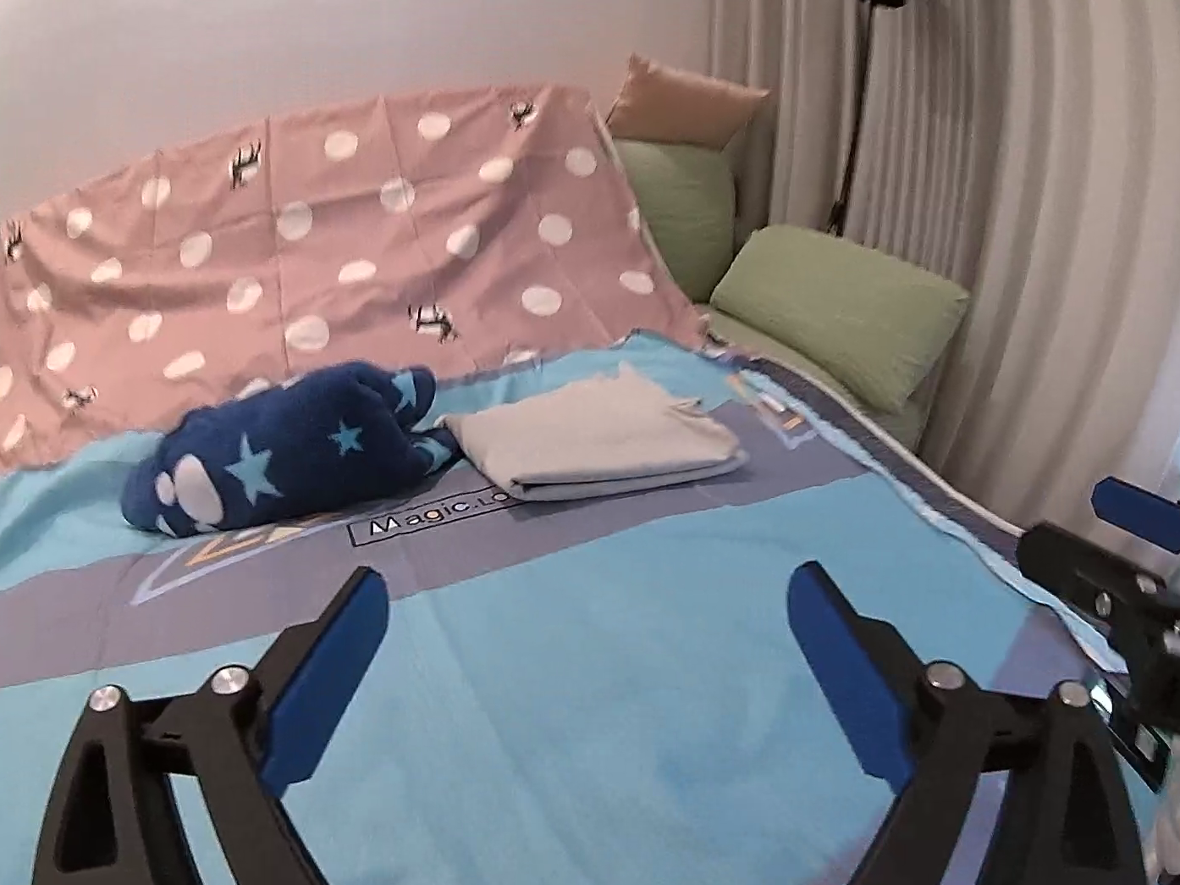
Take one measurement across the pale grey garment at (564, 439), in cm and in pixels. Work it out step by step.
Actual span ≈ 22.9 cm
Edges: (469, 458), (705, 412)
Span in pixels = √((705 − 469)² + (458 − 412)²) = 240 px
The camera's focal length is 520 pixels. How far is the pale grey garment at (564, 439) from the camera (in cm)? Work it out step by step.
Depth = focal length × actual span ÷ span in pixels = 520 × 22.9 ÷ 240 = 49.6 cm
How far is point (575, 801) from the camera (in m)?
0.19
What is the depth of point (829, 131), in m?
1.05
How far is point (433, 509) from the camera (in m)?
0.38
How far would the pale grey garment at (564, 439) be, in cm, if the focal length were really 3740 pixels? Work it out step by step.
Depth = focal length × actual span ÷ span in pixels = 3740 × 22.9 ÷ 240 = 356.9 cm
